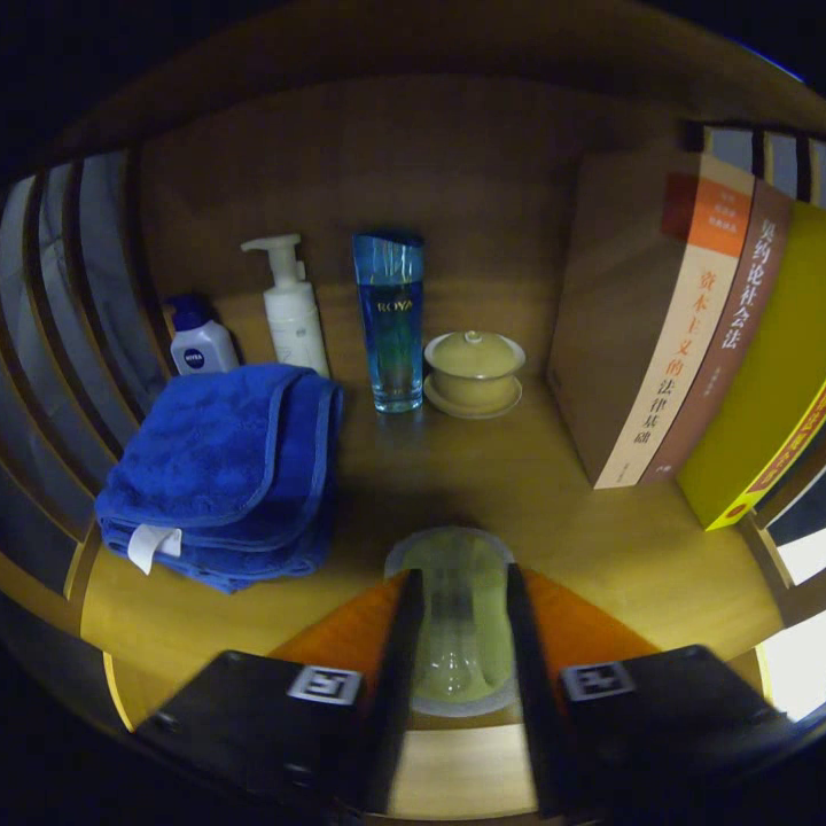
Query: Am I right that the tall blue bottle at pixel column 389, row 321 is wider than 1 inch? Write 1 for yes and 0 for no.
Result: 1
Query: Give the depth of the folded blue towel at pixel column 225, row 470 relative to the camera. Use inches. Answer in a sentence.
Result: Measured from the camera, the folded blue towel at pixel column 225, row 470 is 7.5 inches away.
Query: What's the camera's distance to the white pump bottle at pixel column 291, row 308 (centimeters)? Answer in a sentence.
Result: The depth of the white pump bottle at pixel column 291, row 308 is 28.3 centimeters.
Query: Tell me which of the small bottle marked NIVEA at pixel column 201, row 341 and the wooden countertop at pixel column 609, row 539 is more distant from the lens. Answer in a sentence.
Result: Given the small bottle marked NIVEA at pixel column 201, row 341 and the wooden countertop at pixel column 609, row 539, the farther one from the lens is the small bottle marked NIVEA.
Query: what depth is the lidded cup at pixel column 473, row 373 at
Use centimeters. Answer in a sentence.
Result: Looking through the camera, the lidded cup at pixel column 473, row 373 is about 29.6 centimeters away.
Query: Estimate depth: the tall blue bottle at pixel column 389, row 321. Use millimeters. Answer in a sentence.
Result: Seen from the camera, the tall blue bottle at pixel column 389, row 321 lies at a depth of 282 millimeters.
